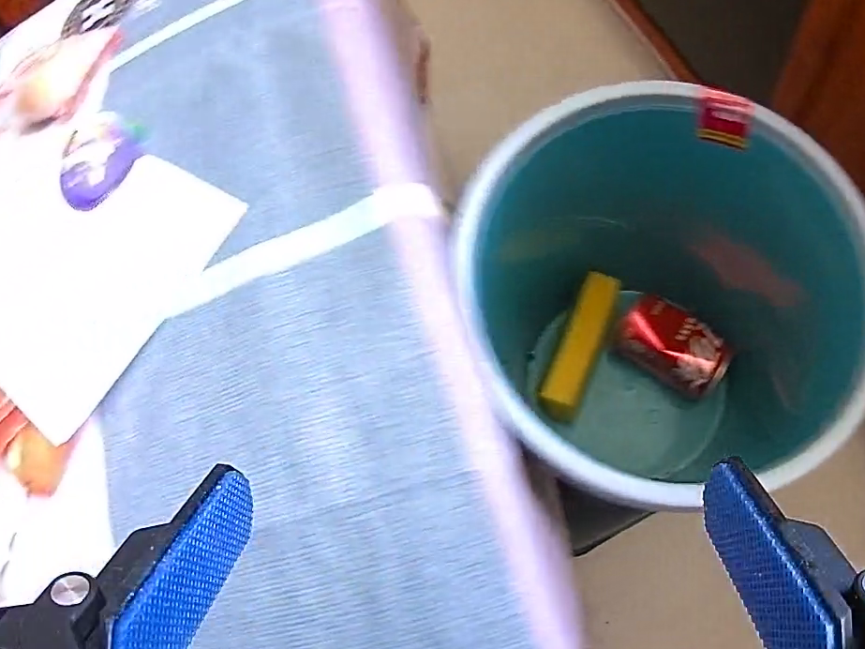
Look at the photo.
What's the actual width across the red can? 2.3 inches
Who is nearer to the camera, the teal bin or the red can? The teal bin
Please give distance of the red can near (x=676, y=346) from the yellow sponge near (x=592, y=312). 3.1 inches
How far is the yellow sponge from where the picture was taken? 17.8 inches
